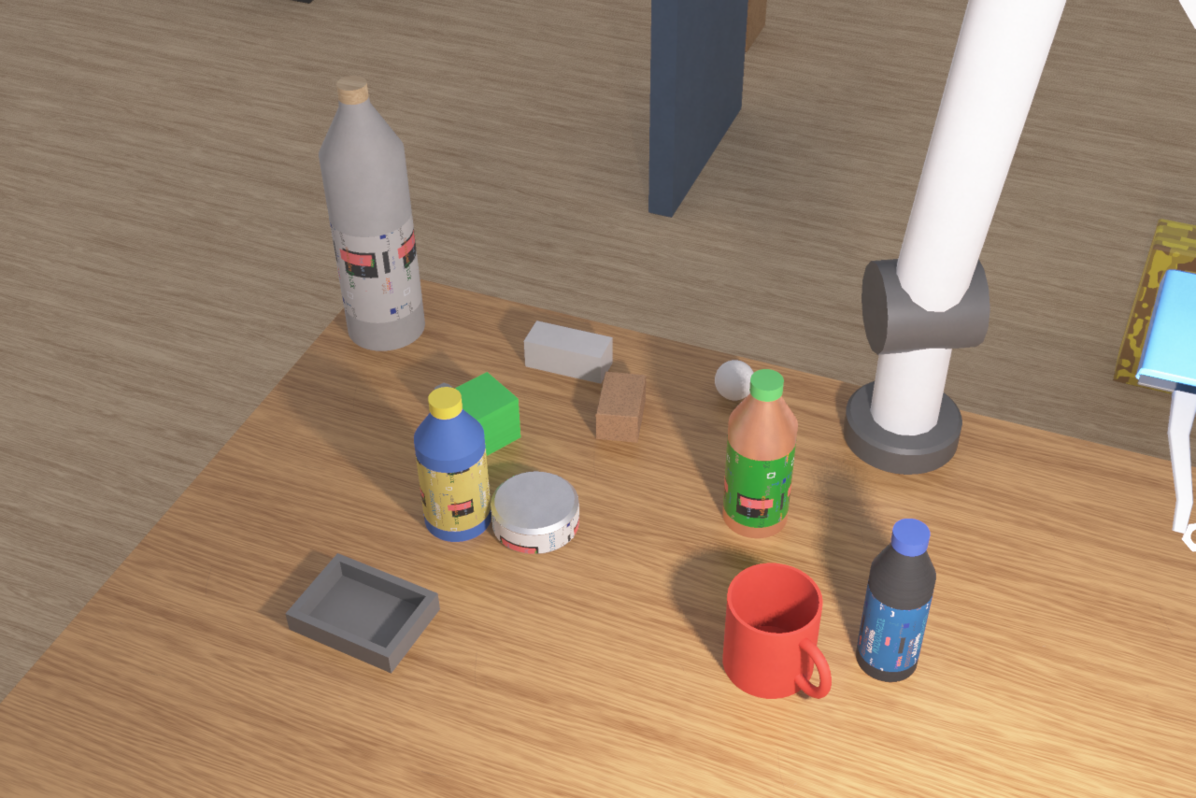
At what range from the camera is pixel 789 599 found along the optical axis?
1.244 meters

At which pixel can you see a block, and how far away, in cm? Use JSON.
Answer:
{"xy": [568, 351], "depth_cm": 152.0}

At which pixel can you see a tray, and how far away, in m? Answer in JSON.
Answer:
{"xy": [363, 612], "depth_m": 1.294}

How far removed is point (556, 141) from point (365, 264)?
1.761 meters

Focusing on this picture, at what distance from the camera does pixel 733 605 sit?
4.034ft

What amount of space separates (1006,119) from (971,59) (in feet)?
0.202

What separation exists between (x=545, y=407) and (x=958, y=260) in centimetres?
47.5

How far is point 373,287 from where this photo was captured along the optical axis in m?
1.521

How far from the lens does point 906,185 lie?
3.047 m

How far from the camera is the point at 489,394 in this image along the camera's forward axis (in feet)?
4.724

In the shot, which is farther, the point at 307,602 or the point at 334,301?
the point at 334,301

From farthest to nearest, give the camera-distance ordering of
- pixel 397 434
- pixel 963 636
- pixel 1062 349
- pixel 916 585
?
1. pixel 1062 349
2. pixel 397 434
3. pixel 963 636
4. pixel 916 585

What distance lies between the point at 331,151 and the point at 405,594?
461mm

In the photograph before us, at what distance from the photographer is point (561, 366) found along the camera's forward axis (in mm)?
1538

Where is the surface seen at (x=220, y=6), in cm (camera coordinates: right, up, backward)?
(-100.0, 104.0, -372.7)

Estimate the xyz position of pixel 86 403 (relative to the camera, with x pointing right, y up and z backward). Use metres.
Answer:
(-0.926, -0.008, -2.549)

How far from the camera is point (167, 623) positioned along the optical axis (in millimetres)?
1291

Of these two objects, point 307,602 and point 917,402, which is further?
point 917,402

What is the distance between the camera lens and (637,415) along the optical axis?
144.1 cm
